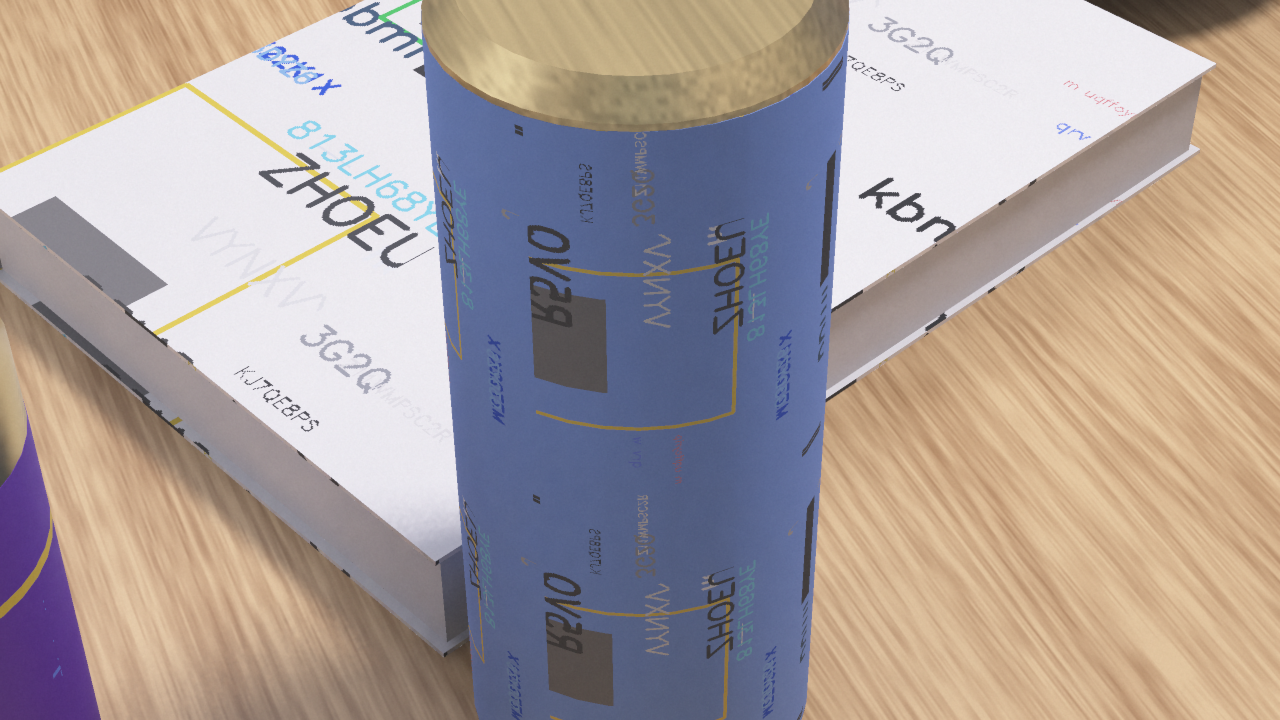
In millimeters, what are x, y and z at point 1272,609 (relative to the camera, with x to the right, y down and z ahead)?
(106, 42, 380)

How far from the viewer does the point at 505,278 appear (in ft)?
0.93

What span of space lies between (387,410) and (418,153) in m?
0.08

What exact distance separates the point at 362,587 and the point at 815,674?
7.8 centimetres

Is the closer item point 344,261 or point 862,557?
point 862,557

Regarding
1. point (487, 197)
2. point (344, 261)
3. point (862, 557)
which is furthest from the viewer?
point (344, 261)

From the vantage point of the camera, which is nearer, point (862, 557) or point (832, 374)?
point (862, 557)

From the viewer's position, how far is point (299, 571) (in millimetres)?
388

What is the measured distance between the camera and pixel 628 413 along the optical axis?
11.39 inches

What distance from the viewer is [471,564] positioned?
330mm

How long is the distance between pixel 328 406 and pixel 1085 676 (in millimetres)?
134

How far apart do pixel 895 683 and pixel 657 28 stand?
0.14 meters

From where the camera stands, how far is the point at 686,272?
0.28m

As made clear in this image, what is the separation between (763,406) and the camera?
0.30 metres

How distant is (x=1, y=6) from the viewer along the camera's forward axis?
1.733 ft

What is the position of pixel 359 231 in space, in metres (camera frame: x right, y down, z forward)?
(-0.052, -0.024, 0.424)

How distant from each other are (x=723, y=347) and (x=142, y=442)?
164 millimetres

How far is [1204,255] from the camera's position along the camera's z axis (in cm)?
45.4

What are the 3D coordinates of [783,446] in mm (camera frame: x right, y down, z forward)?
(19, 12, 305)

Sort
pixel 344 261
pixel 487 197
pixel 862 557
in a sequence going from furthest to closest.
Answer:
pixel 344 261, pixel 862 557, pixel 487 197

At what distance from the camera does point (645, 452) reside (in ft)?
0.96

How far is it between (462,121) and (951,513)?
157 millimetres

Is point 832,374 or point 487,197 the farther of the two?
point 832,374
